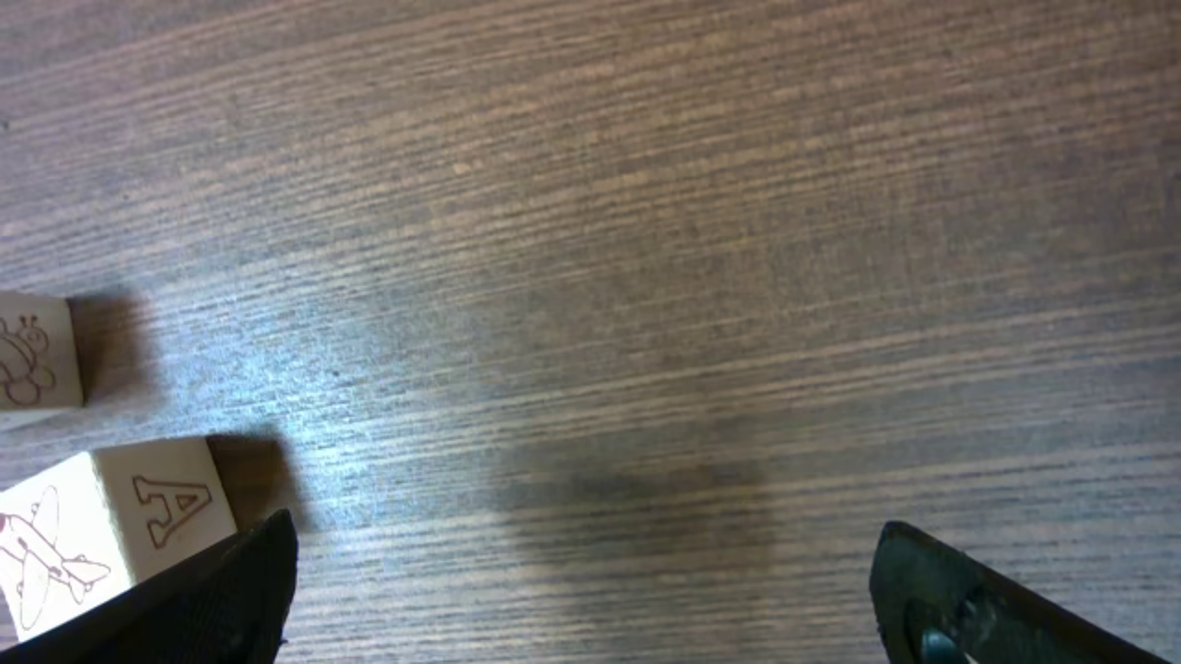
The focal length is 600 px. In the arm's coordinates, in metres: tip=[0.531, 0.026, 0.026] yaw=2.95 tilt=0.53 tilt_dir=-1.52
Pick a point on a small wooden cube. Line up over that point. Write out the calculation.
Small wooden cube: at (39, 358)
Going straight down, the gripper lands at: (606, 507)
Error right in the picture ≈ -0.138 m
Error up in the picture ≈ 0.030 m
Picture right, in the arm's axes = (cos(yaw), sin(yaw)) = (cos(2.95), sin(2.95)) = (-0.982, 0.190)
Picture up, in the arm's axes = (-sin(yaw), cos(yaw)) = (-0.190, -0.982)
Move = error right × picture right + error up × picture up = -0.138 × (-0.982, 0.190) + 0.030 × (-0.190, -0.982) = (0.130, -0.056) m
Goal = tip + move = (0.531, 0.026) + (0.130, -0.056) = (0.661, -0.030) m
Distance to move = √(0.130² + (-0.056)²) = 0.142 m
Already lined up (within 0.02 m)? 0.142 ≥ 0.02, so no
